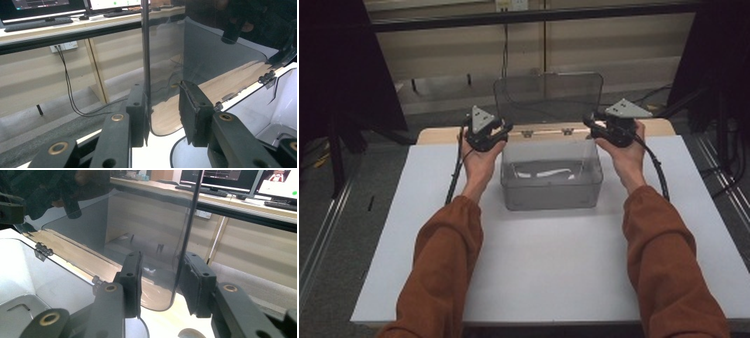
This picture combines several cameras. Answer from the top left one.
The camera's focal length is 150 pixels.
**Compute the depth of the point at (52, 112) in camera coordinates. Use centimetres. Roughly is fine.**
140 centimetres

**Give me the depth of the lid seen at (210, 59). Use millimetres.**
136 millimetres

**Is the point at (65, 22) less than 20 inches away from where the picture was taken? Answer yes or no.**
no

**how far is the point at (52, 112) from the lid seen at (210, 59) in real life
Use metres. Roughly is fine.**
1.60 metres

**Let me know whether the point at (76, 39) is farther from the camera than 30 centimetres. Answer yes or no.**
yes

